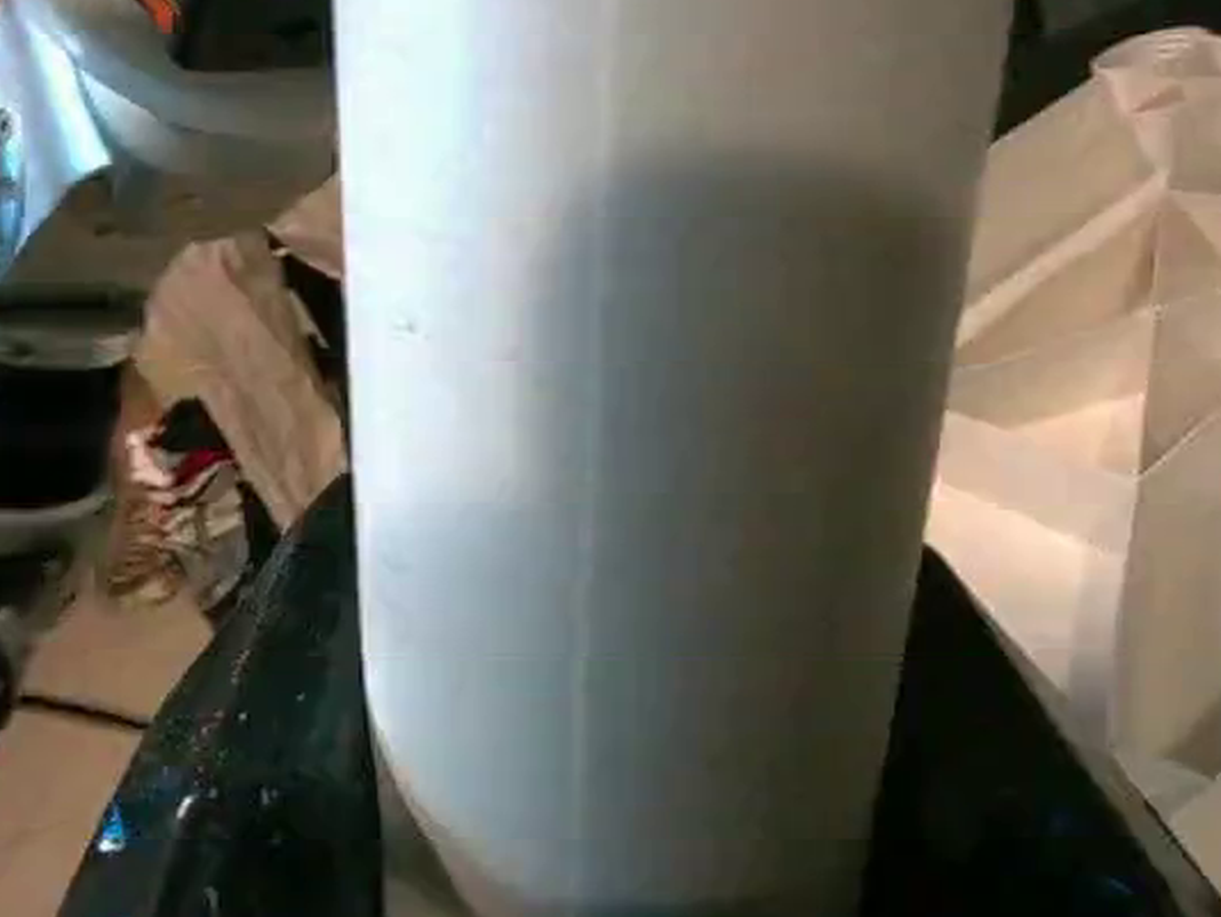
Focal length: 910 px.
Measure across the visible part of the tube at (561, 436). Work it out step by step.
Physical size ≈ 4.0 cm
Endpoints: (353, 436), (938, 436)
Apparent size = 938 − 353 = 585 px
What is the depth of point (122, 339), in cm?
26.1
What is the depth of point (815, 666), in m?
0.060
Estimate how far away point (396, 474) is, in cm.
6.1
